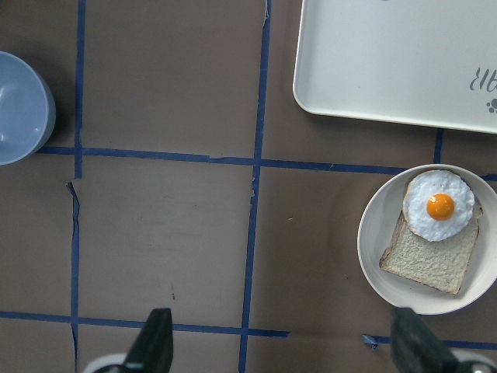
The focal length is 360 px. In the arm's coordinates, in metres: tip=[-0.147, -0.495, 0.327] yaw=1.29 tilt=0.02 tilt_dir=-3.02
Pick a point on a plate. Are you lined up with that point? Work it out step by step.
Plate: at (401, 291)
Where the gripper would land: (261, 208)
Error right in the picture ≈ 0.188 m
Error up in the picture ≈ -0.113 m
Picture right, in the arm's axes = (cos(yaw), sin(yaw)) = (cos(1.29), sin(1.29)) = (0.277, 0.961)
Picture up, in the arm's axes = (-sin(yaw), cos(yaw)) = (-0.961, 0.277)
Move = error right × picture right + error up × picture up = 0.188 × (0.277, 0.961) + (-0.113) × (-0.961, 0.277) = (0.161, 0.149) m
New position = tip + move = (-0.147, -0.495) + (0.161, 0.149) = (0.014, -0.346) m
Distance to move = √(0.161² + 0.149²) = 0.219 m
Lined up (within 0.02 m)? 0.219 ≥ 0.02, so no
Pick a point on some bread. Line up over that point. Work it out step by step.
Bread: at (436, 264)
Where the gripper would land: (261, 208)
Error right in the picture ≈ 0.228 m
Error up in the picture ≈ -0.073 m
Picture right, in the arm's axes = (cos(yaw), sin(yaw)) = (cos(1.29), sin(1.29)) = (0.277, 0.961)
Picture up, in the arm's axes = (-sin(yaw), cos(yaw)) = (-0.961, 0.277)
Move = error right × picture right + error up × picture up = 0.228 × (0.277, 0.961) + (-0.073) × (-0.961, 0.277) = (0.133, 0.199) m
New position = tip + move = (-0.147, -0.495) + (0.133, 0.199) = (-0.014, -0.296) m
Distance to move = √(0.133² + 0.199²) = 0.239 m
Lined up already (within 0.02 m)? 0.239 ≥ 0.02, so no
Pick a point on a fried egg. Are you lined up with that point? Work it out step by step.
Fried egg: at (439, 200)
Where the gripper would land: (261, 208)
Error right in the picture ≈ 0.222 m
Error up in the picture ≈ 0.015 m
Picture right, in the arm's axes = (cos(yaw), sin(yaw)) = (cos(1.29), sin(1.29)) = (0.277, 0.961)
Picture up, in the arm's axes = (-sin(yaw), cos(yaw)) = (-0.961, 0.277)
Move = error right × picture right + error up × picture up = 0.222 × (0.277, 0.961) + 0.015 × (-0.961, 0.277) = (0.047, 0.217) m
New position = tip + move = (-0.147, -0.495) + (0.047, 0.217) = (-0.100, -0.278) m
Distance to move = √(0.047² + 0.217²) = 0.222 m
Lined up (within 0.02 m)? 0.222 ≥ 0.02, so no
